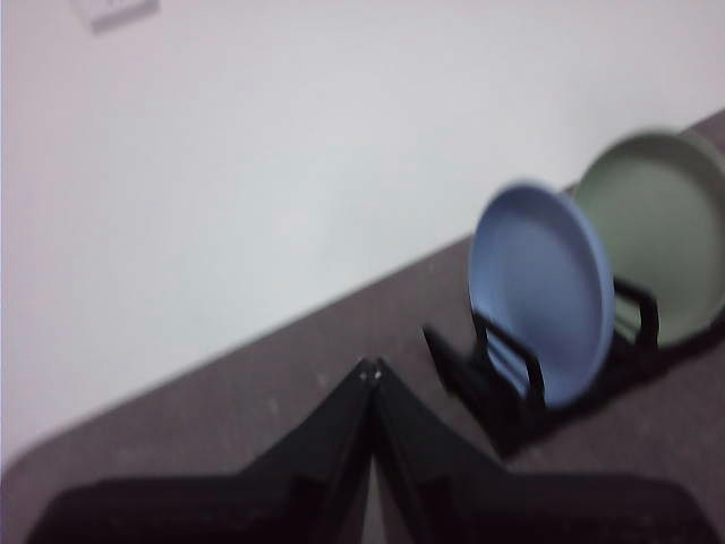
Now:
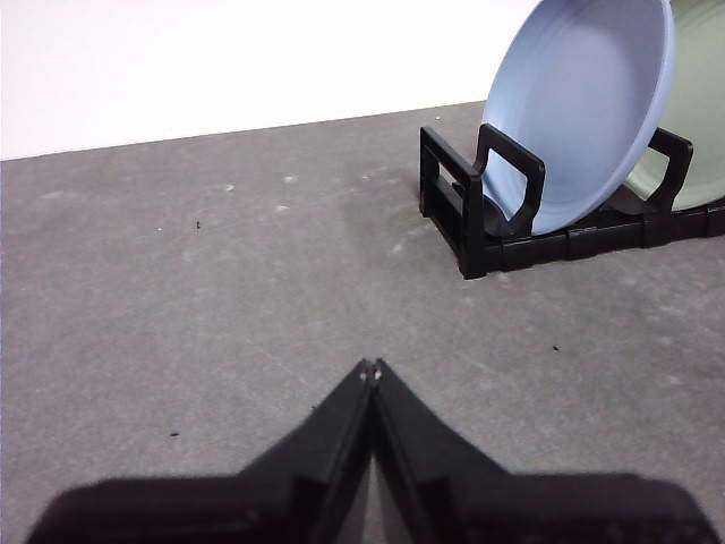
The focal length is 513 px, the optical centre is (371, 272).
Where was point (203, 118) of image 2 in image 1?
[233, 334]
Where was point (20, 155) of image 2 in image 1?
[89, 419]
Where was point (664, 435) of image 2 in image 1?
out of view
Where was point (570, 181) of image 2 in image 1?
[562, 350]
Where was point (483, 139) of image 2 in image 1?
[477, 321]
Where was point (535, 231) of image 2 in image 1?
[550, 406]
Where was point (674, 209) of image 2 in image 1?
[660, 346]
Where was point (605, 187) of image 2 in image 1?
[592, 366]
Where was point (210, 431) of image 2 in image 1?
out of view
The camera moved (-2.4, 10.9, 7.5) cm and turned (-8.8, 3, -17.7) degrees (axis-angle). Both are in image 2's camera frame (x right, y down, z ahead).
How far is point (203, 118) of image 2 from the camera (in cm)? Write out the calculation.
Match in image 1: (233, 334)
Lens distortion: small
Corrected for the turn = (233, 334) rotated by (8.8, -3, 17.7) degrees = (204, 207)
Disparity in y = 207 - 118 = 89 px
Pixels from centre = 207 - 272 = -65 px
Depth = (focal length * move down - pixels from centre * move ahead) / disparity = (513 * 10.9 - (-65) * 7.5) / 89 = (5591.7 - (-487.5)) / 89 = 6079.2 / 89 = 68.3 cm
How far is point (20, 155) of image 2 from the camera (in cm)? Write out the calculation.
Match in image 1: (89, 419)
Lens distortion: small
Corrected for the turn = (89, 419) rotated by (8.8, -3, 17.7) degrees = (39, 244)
Disparity in y = 244 - 155 = 89 px
Pixels from centre = 244 - 272 = -28 px
Depth = (focal length * move down - pixels from centre * move ahead) / disparity = (513 * 10.9 - (-28) * 7.5) / 89 = (5591.7 - (-210)) / 89 = 5801.7 / 89 = 65.2 cm
